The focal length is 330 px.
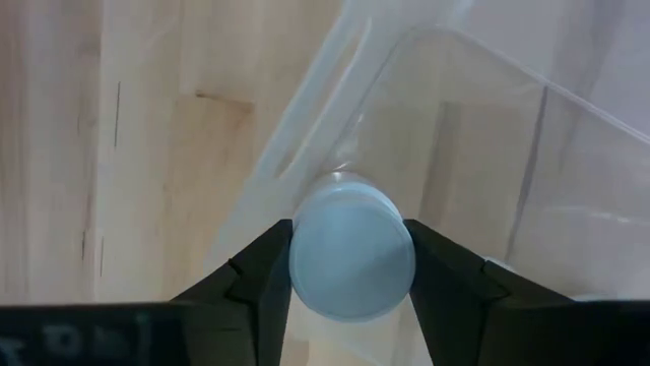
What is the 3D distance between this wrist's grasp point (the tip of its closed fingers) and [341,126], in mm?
71

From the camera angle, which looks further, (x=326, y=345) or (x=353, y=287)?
(x=326, y=345)

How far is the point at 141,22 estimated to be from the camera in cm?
17.1

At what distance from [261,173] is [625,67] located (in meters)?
0.173

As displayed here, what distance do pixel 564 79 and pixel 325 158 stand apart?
0.114 metres

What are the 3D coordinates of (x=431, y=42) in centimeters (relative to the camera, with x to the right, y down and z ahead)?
(5.0, -6.4, 15.1)

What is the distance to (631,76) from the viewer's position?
144 mm

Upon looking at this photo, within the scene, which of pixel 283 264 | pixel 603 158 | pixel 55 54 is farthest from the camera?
pixel 55 54

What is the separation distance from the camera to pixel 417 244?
0.090 m

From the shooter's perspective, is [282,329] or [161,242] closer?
[282,329]

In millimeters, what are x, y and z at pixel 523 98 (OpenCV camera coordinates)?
(92, -38, 149)

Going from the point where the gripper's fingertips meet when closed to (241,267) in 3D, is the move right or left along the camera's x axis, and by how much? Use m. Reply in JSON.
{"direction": "left", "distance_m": 0.028}

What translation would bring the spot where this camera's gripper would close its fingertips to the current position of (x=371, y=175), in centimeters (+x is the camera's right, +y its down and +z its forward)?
(1.4, -2.1, 5.6)

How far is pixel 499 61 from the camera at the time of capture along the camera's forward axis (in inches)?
5.85

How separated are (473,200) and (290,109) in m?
0.100

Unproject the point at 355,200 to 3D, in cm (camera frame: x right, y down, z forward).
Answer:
(1.0, 0.6, 9.5)

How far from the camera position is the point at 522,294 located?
6.2cm

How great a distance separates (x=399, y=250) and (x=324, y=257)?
0.022m

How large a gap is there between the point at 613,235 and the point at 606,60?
80 millimetres

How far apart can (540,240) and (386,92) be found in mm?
103

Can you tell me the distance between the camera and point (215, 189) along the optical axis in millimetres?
179

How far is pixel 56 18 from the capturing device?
178 millimetres

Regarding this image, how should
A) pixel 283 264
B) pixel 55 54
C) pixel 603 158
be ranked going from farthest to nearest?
pixel 55 54 → pixel 603 158 → pixel 283 264

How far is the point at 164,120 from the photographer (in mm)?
177

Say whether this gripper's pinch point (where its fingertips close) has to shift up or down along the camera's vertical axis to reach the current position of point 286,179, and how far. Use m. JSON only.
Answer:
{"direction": "up", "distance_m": 0.019}

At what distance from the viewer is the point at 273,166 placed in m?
0.172
